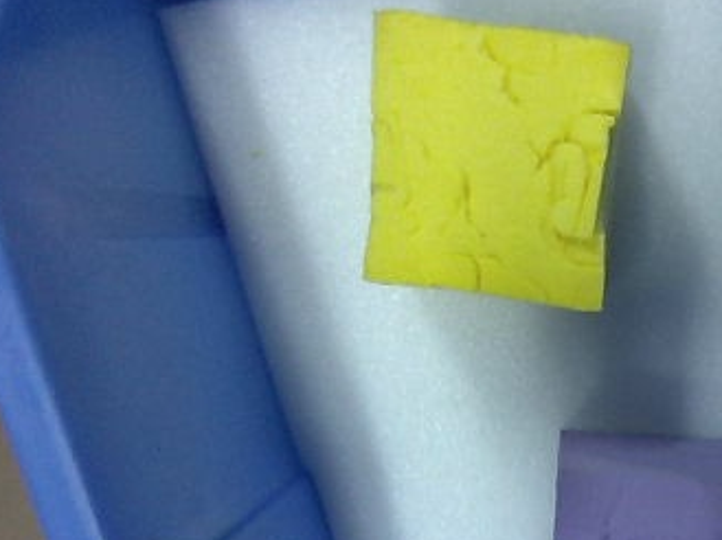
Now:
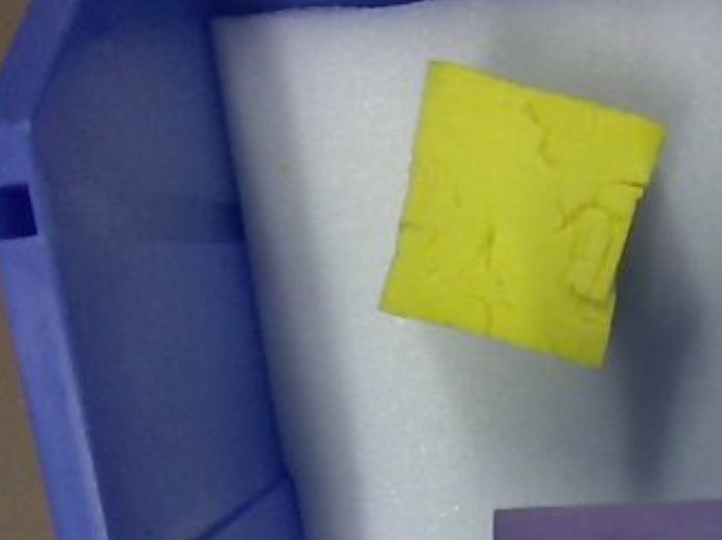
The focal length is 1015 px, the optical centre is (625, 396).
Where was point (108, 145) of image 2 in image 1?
[57, 145]
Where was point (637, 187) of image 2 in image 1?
[609, 115]
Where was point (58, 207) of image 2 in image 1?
[6, 209]
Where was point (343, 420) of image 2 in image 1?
[351, 408]
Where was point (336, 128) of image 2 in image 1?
[302, 107]
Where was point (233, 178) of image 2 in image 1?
[205, 174]
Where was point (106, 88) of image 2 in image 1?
[47, 86]
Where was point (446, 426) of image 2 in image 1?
[457, 401]
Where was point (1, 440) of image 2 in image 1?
[18, 476]
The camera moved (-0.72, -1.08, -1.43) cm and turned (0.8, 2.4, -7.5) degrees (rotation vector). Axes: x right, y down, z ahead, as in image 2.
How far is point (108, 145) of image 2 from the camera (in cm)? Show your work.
In image 1: (57, 145)
Lens distortion: small
Without the rotation = (57, 145) rotated by (-0.8, -2.4, 7.5) degrees = (40, 78)
Disparity in x = 40 - 108 = -68 px
Pixels from centre = 40 - 625 = -585 px
Depth = (focal length * move right - pixels from centre * move ahead) / disparity = (1015 * (-0.72) - (-585) * (-1.43)) / (-68) = (-730.8 - 836.55) / (-68) = -1567.35 / (-68) = 23.0 cm
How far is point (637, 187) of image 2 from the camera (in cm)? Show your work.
In image 1: (609, 115)
Lens distortion: small
Without the rotation = (609, 115) rotated by (-0.8, -2.4, 7.5) degrees = (602, 127)
Disparity in y = 127 - 187 = -60 px
Pixels from centre = 127 - 396 = -269 px
Depth = (focal length * move down - pixels from centre * move ahead) / disparity = (1015 * (-1.08) - (-269) * (-1.43)) / (-60) = (-1096.2 - 384.67) / (-60) = -1480.87 / (-60) = 24.7 cm
